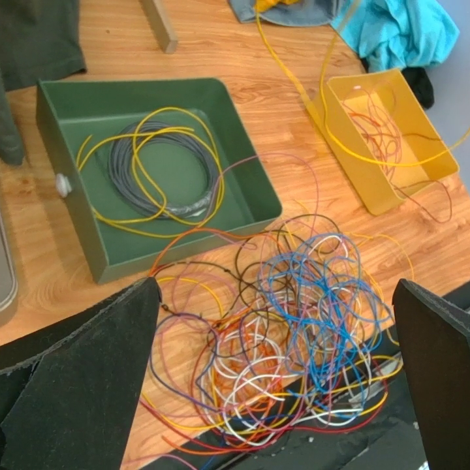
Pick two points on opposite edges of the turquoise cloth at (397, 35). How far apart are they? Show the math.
Real size ~ 20.9 cm
Edges: (340, 35), (457, 35)
Apparent size = 457 - 340 = 117 px
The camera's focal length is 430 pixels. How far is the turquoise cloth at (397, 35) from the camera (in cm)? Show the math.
Distance from the camera = focal length * real size / apparent size = 430 * 20.9 / 117 = 76.8 cm
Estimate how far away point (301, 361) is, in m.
0.46
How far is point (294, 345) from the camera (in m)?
0.47
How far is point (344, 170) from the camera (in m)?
0.62
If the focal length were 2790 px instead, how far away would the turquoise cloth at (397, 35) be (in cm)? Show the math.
Distance from the camera = focal length * real size / apparent size = 2790 * 20.9 / 117 = 498.4 cm
